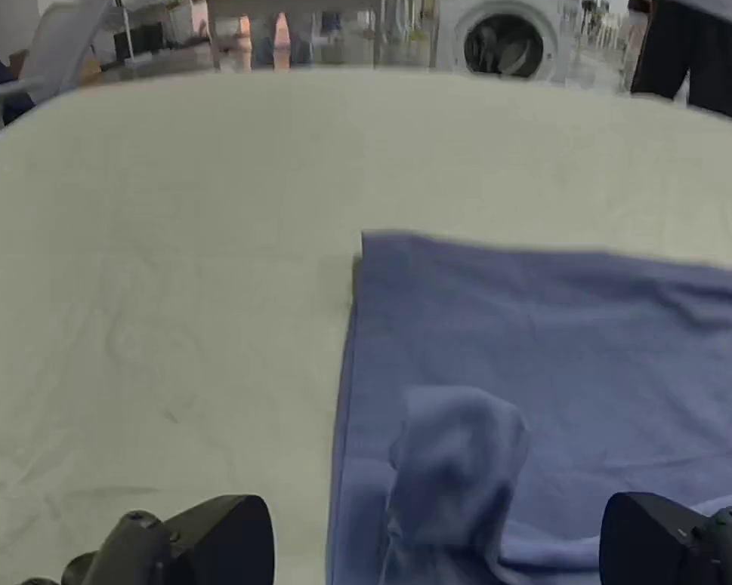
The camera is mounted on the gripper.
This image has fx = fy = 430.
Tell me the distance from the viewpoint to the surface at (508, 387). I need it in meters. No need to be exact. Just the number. 0.19
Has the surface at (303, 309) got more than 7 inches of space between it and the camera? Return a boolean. True
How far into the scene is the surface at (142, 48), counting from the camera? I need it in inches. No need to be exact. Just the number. 178
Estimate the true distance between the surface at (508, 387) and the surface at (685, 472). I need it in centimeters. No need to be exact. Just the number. 10
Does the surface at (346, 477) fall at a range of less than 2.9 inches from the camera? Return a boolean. False
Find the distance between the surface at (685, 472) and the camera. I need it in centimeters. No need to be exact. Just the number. 15
